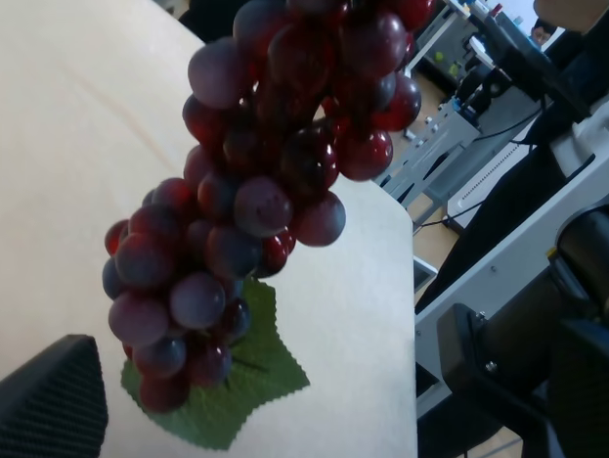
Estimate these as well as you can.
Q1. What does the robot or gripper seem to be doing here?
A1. It seems to be reaching toward a bunch of grapes, perhaps to pick it up.

Q2. Find the distance between pixel (3, 173) and the camera. Answer in a sentence.
A2. The camera sees pixel (3, 173) at a depth of 14.2 in.

Q3. Give the depth of the grapes at (259, 211) relative to the camera. Answer in a sentence.
A3. The range from the camera to the grapes at (259, 211) is 6.5 in.

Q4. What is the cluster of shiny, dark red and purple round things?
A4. It is a bunch of grapes, which may be artificial.

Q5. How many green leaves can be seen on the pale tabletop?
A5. Just one leaf.

